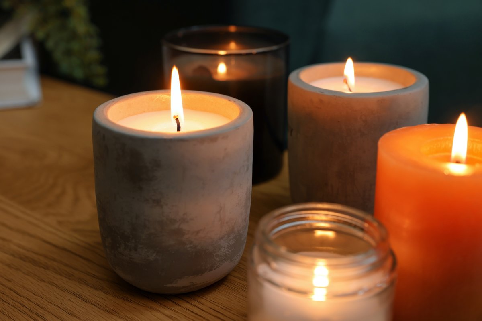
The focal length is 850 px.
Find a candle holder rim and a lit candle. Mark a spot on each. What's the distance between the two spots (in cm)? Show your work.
Candle holder rim: at (180, 135), depth ≈ 39.1 cm
Lit candle: at (173, 185), depth ≈ 39.6 cm
Difference across the image ≈ 2.4 cm
Depth difference = 39.6 − 39.1 = 0.5 cm
Total distance = √(difference across the image² + depth difference²) = √(2.4² + 0.5²) = 2.5 cm
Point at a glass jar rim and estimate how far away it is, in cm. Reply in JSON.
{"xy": [335, 213], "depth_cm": 38.5}
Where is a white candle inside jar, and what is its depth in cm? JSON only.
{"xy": [174, 115], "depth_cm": 43.9}
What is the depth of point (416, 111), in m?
0.464
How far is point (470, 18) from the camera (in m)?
0.580
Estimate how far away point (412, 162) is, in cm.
37.6
